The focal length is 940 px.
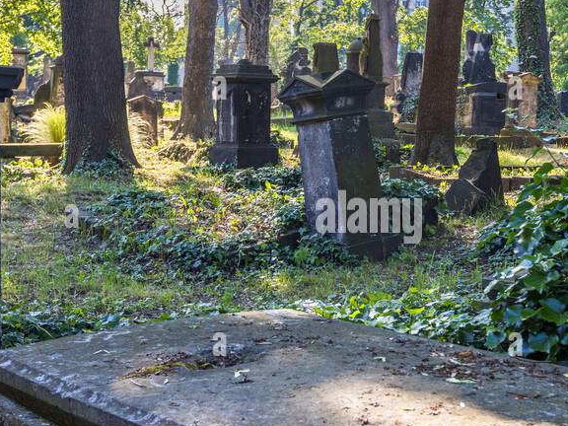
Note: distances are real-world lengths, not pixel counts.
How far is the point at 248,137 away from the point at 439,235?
495cm

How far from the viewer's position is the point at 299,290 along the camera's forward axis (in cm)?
763

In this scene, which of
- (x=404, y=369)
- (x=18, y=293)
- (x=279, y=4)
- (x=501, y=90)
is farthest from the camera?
(x=279, y=4)

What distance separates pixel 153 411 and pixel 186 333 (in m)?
1.17

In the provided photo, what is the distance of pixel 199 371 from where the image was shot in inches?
138

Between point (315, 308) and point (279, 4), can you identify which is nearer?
point (315, 308)

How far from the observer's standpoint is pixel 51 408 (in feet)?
11.3

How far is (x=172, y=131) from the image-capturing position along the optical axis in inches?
806

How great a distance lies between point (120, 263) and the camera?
29.1 feet

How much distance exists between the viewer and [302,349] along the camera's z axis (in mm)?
3785

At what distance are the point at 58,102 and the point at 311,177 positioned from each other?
13557 millimetres

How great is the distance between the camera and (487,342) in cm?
396

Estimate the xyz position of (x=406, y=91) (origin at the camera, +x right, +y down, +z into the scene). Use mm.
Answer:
(3334, -3286, 25549)

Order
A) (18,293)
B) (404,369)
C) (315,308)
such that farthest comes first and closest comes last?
(18,293) > (315,308) > (404,369)

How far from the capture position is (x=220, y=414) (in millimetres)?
2922

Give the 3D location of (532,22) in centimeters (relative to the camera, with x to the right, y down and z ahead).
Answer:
(627, -480, 2357)

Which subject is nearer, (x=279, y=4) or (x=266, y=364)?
(x=266, y=364)

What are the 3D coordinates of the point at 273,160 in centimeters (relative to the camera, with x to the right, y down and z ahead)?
(-14, -76, 1379)

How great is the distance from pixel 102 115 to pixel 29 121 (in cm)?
751

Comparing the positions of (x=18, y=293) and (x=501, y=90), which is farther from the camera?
(x=501, y=90)

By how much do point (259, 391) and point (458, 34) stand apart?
1112 cm

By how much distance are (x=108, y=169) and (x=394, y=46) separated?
20.1 meters

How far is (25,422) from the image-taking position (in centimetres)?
349
